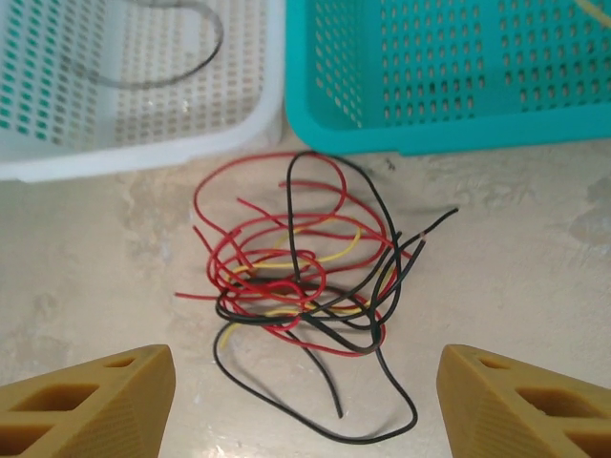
Q: Suppose the arm on whichever side of the frame is closer handles the teal basket located at 408,76. Is that the right-side arm?
A: yes
Q: Compared with the right side of the image, does the left side show less or more of the white basket located at 69,126?
A: more
Q: If the photo were flipped vertically, which side would the teal basket located at 408,76 be on, left or right?
A: right
